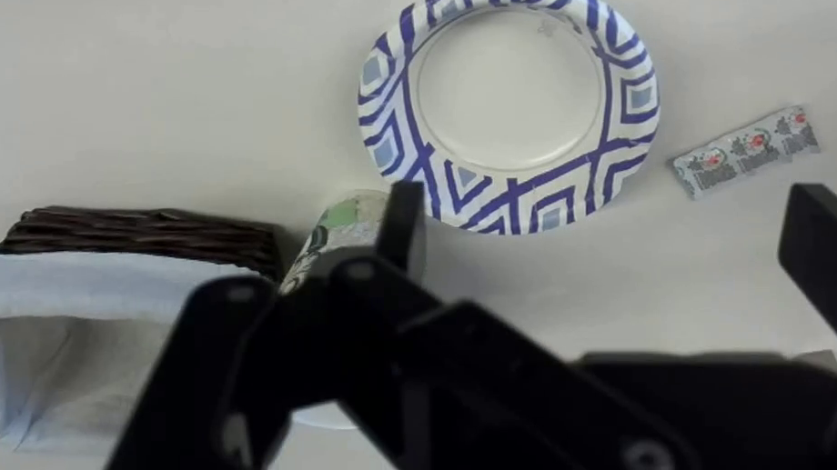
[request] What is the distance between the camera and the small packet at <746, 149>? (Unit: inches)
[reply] Approximately 14.6 in.
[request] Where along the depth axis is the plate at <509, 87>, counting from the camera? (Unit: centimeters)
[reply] Approximately 35.7 cm.
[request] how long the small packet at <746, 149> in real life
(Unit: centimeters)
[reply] Approximately 7.6 cm.
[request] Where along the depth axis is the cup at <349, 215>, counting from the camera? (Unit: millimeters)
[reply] Approximately 379 mm.
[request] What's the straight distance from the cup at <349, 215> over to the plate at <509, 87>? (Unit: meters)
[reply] Approximately 0.116 m.
